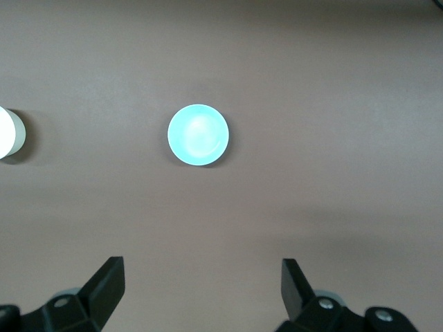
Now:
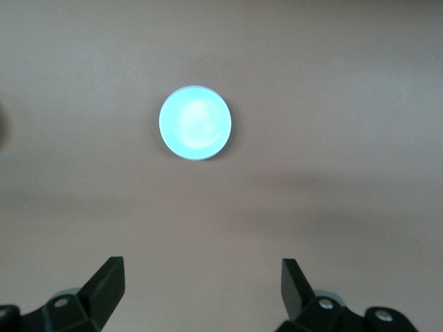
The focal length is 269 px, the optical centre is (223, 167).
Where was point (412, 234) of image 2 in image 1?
[393, 234]
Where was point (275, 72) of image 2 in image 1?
[265, 93]
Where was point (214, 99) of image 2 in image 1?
[214, 116]
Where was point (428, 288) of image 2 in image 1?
[412, 285]
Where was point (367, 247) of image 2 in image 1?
[353, 246]
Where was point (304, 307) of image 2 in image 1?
on the gripper
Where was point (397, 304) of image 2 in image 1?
[384, 301]
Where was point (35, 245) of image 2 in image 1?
[54, 244]
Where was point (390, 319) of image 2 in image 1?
on the gripper
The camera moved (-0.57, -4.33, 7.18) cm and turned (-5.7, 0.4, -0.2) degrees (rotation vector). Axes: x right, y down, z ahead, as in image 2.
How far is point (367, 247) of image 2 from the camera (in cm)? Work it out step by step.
Match in image 1: (353, 246)
Lens distortion: small
Corrected for the turn = (353, 246) rotated by (5.7, -0.4, 0.2) degrees = (347, 218)
Shift in y = 218 − 247 = -29 px
Pixels from centre = 218 − 167 = 51 px
Depth = (focal length × move down − pixels from centre × move ahead) ÷ shift = (269 × (-4.33) − 51 × 7.18) ÷ (-29) = (-1164.77 − 366.18) ÷ (-29) = -1530.95 ÷ (-29) = 52.8 cm
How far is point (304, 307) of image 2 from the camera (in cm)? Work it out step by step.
Match in image 1: it moves with the camera, so can't triangulate
Depth ≈ 11.0 cm
